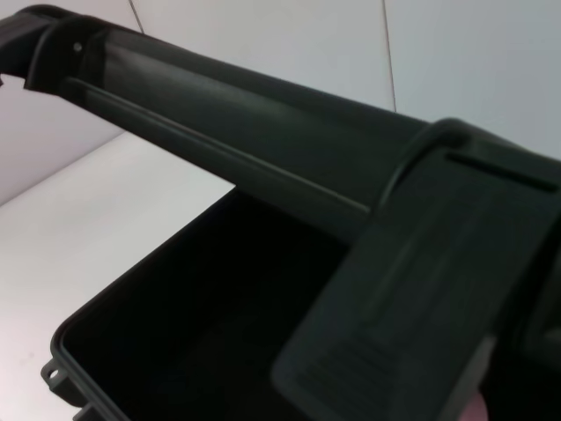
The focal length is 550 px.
Query: Which sits further from the lens, the spot at pixel (302, 121) or the spot at pixel (398, 69)?
1: the spot at pixel (302, 121)
2: the spot at pixel (398, 69)
Result: 2
Query: Which sits further from the lens, the spot at pixel (232, 327) or the spot at pixel (159, 181)?
1: the spot at pixel (232, 327)
2: the spot at pixel (159, 181)
Result: 2
Query: Which sits further from the lens, the spot at pixel (404, 272) or the spot at pixel (176, 400)?
1: the spot at pixel (176, 400)
2: the spot at pixel (404, 272)
Result: 1
Query: Depth of the spot at pixel (491, 333) from the viewer?
1: 2 centimeters
2: 7 centimeters
3: 1 centimeter
4: 3 centimeters
Result: 2
Query: The spot at pixel (176, 400) to the spot at pixel (398, 69), how far?
1: 34 centimeters
2: 156 centimeters
3: 73 centimeters
Result: 1
